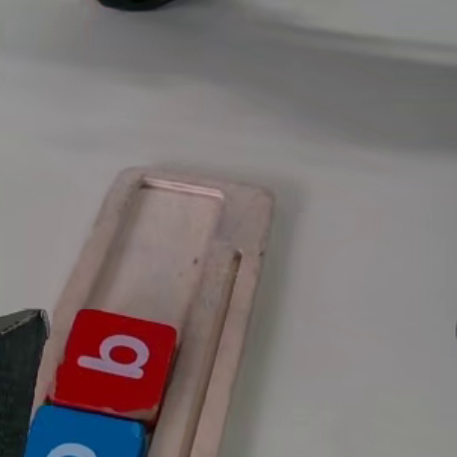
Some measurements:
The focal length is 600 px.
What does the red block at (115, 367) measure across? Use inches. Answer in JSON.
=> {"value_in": 1.2}
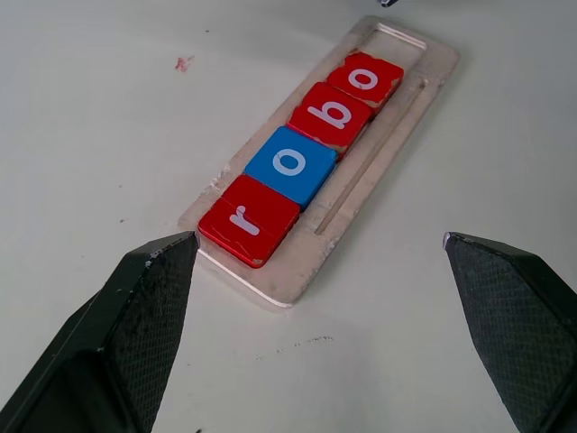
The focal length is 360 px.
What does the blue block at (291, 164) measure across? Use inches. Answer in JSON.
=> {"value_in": 1.3}
